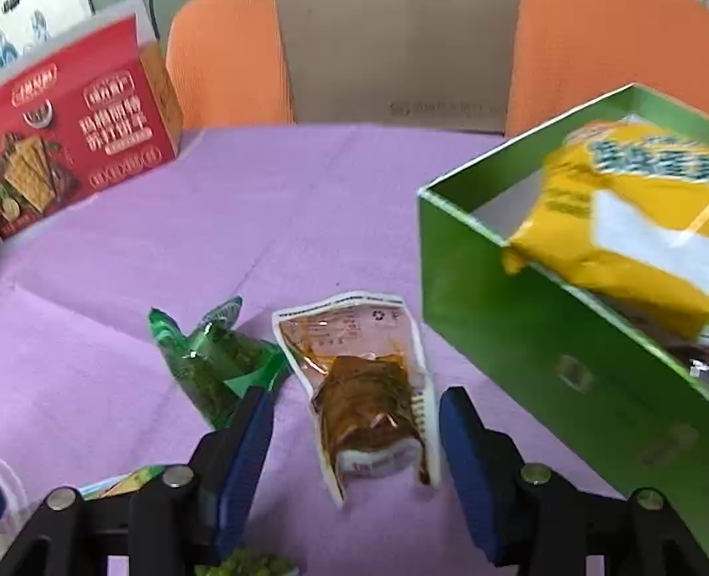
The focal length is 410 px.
[request] Determine the additional camera distance of the dark green packet at pixel x=213, y=360 over the green box at pixel x=624, y=407. [inches] Just the number.
[reply] 2.0
[request] What depth would a depth sensor at the camera report for the brown paper bag at pixel x=405, y=22 (inches)? Just the number.
[reply] 20.4
[request] whether the spot at x=48, y=145 is farther from the viewer than the spot at x=401, y=382
[reply] yep
[request] Looking at this photo, what's the depth of the spot at x=49, y=210 (inches)? Just the number.
[reply] 12.3
[request] Report the point-to-point distance between the dark green packet at pixel x=213, y=360 and the brown paper bag at pixel x=405, y=22. [inches] Just the number.
[reply] 23.0
[request] What's the camera depth reading for the spot at x=629, y=172 (inches)? Just the number.
[reply] 3.7
